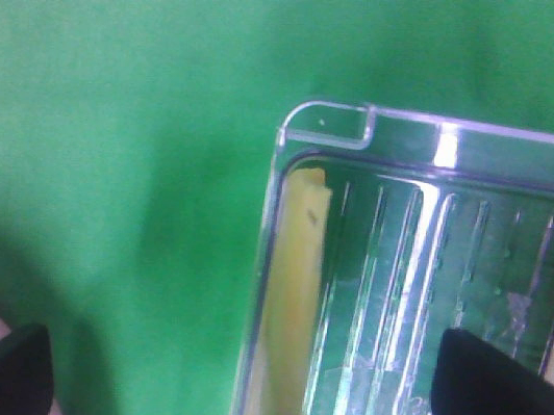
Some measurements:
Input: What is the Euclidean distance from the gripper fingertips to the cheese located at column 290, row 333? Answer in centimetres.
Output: I'd put it at 2.3 cm.
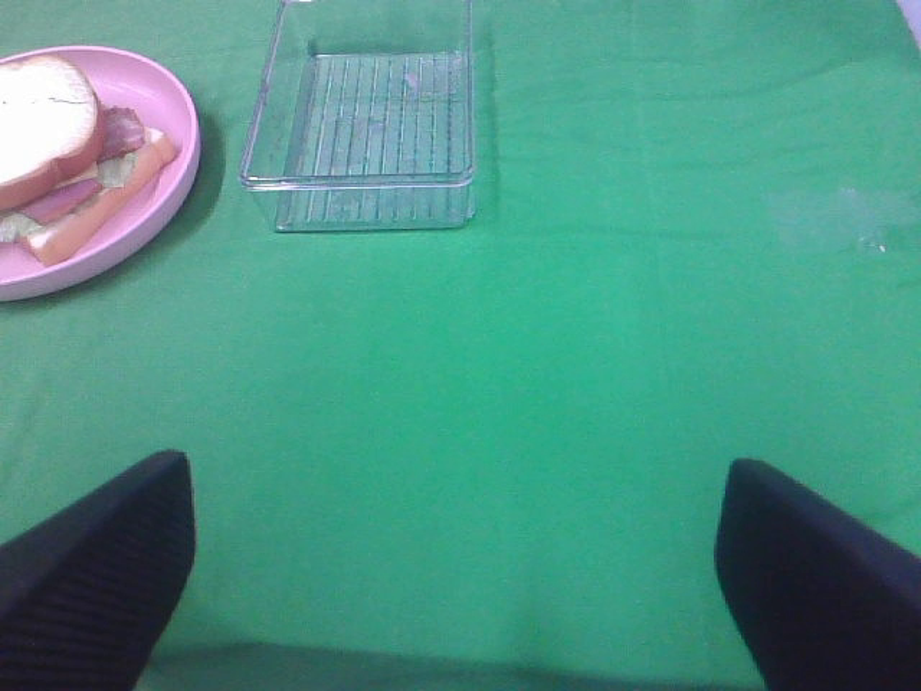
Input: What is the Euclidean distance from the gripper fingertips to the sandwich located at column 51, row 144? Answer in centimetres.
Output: I'd put it at 40.1 cm.
